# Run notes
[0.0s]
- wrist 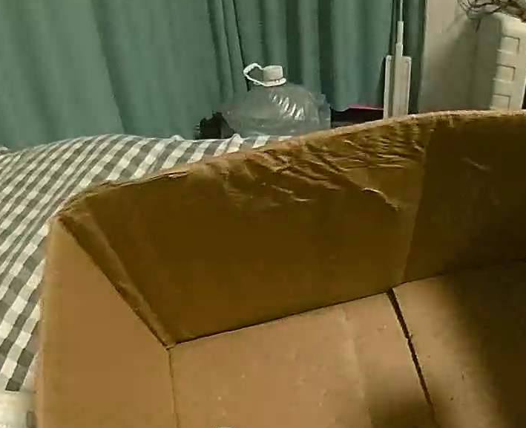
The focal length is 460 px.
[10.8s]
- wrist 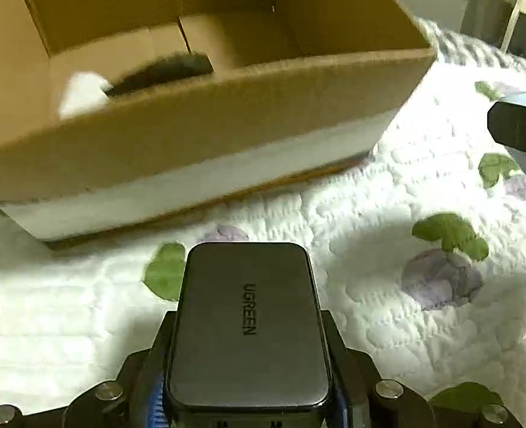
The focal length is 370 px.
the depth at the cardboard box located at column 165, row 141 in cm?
approximately 14.0 centimeters
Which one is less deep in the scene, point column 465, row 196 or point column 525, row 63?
point column 465, row 196
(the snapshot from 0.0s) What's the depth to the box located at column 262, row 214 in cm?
approximately 15.9 centimeters
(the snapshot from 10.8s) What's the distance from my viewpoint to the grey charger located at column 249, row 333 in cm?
approximately 9.1 centimeters
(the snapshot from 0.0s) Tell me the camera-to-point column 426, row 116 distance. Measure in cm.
approximately 14.4 centimeters
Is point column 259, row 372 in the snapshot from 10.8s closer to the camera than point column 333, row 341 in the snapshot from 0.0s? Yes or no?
yes
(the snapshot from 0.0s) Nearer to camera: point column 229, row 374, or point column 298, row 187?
point column 298, row 187
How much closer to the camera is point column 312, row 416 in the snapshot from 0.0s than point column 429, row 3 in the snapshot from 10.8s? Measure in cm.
117.2 centimeters
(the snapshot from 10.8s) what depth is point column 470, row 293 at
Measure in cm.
approximately 17.5 centimeters
